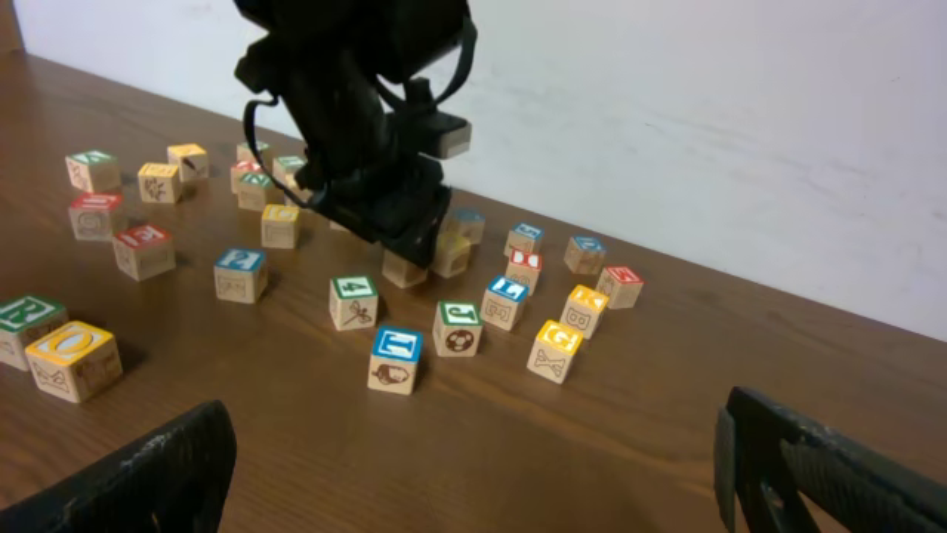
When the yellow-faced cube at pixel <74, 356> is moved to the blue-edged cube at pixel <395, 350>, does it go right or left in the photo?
Right
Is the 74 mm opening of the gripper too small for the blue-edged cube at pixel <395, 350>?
Nope
